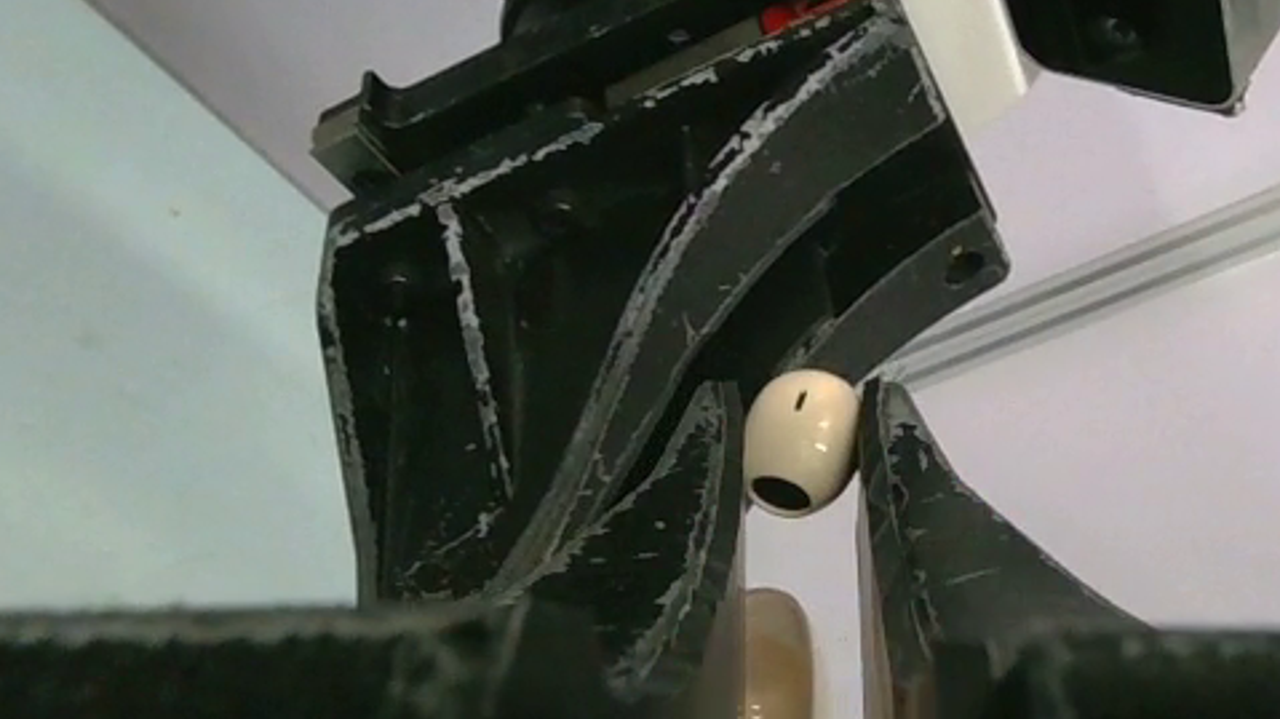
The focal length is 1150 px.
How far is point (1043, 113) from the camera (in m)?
0.758
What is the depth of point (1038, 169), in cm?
79.3
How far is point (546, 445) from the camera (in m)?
0.158
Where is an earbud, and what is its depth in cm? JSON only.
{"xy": [805, 404], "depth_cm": 13.9}
